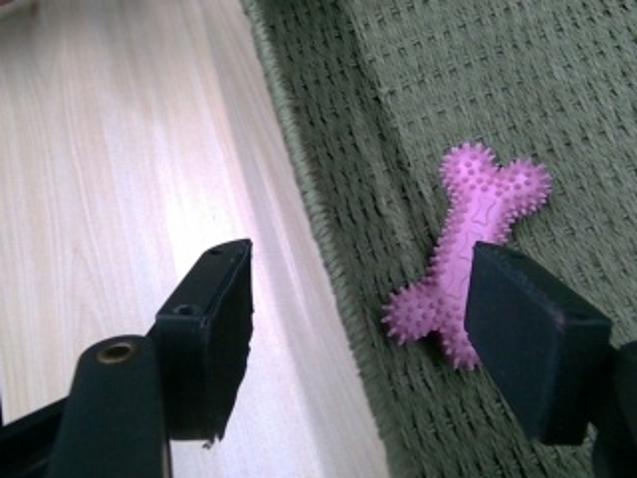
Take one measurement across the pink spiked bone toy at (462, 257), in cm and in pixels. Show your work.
True span ≈ 9.4 cm
Edge pixels: (431, 331), (500, 168)
Span in the image = sqrt((500 - 431)^2 + (331 - 168)^2) = 177 px
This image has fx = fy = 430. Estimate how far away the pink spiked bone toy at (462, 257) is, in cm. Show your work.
Distance = focal length * true span / span in the image = 430 * 9.4 / 177 = 22.8 cm
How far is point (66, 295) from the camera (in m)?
0.29
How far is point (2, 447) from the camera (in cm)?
6.1
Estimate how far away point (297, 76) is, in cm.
29.4
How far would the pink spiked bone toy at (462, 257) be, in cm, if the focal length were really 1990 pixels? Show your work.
Distance = focal length * true span / span in the image = 1990 * 9.4 / 177 = 105.7 cm
